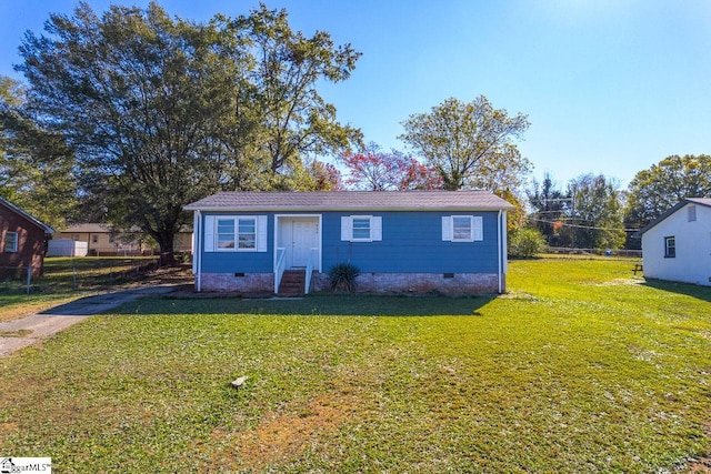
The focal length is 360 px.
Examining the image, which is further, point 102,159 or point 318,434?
point 102,159

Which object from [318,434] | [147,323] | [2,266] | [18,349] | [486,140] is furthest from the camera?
[486,140]

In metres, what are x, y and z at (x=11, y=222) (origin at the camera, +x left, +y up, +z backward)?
(16.10, 0.68, -17.05)

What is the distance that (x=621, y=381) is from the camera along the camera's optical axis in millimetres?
4500

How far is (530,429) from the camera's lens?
3.45 meters

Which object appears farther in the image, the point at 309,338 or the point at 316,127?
the point at 316,127

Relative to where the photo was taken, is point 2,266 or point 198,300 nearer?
point 198,300

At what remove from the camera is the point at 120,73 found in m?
17.9

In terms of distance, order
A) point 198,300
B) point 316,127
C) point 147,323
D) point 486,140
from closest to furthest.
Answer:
point 147,323
point 198,300
point 316,127
point 486,140

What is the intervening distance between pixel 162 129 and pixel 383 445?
65.7ft

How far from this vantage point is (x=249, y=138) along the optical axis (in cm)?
1948

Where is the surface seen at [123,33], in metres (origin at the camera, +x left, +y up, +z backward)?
(11.06, 9.70, -17.38)

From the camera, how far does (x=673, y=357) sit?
5.35m

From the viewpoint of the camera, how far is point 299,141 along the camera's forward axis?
2389cm

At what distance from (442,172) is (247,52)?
1636 centimetres

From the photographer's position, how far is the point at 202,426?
3537mm

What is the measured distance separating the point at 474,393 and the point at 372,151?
2780 centimetres

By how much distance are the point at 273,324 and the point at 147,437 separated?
413cm

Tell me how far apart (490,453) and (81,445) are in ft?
11.7

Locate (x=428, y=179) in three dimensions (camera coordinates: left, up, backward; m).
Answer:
(-5.88, 4.67, -29.42)

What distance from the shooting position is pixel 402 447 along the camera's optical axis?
317 cm

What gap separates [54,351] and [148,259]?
26913 millimetres

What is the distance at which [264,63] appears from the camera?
2322cm
